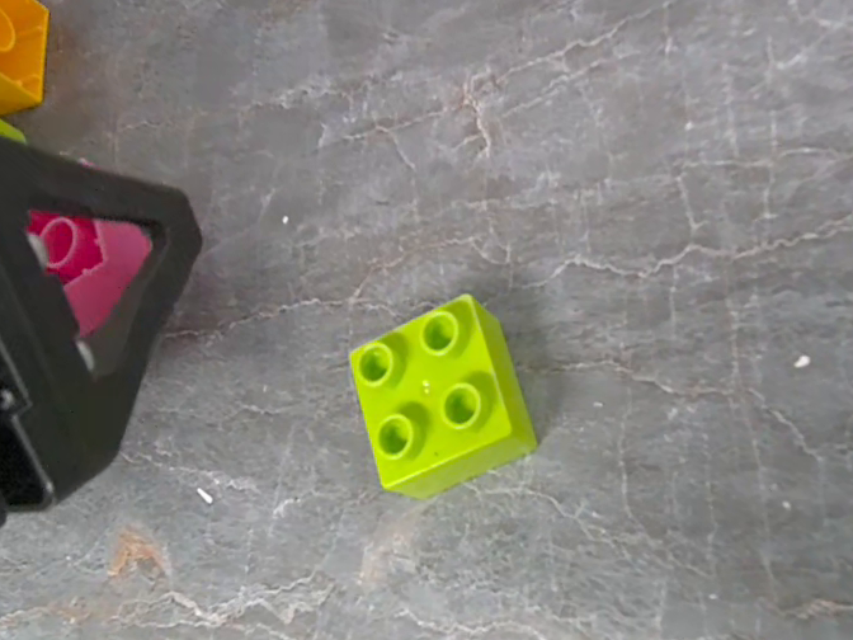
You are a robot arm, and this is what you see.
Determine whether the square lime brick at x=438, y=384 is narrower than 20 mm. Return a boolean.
False
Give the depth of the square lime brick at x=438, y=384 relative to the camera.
Around 18.4 cm
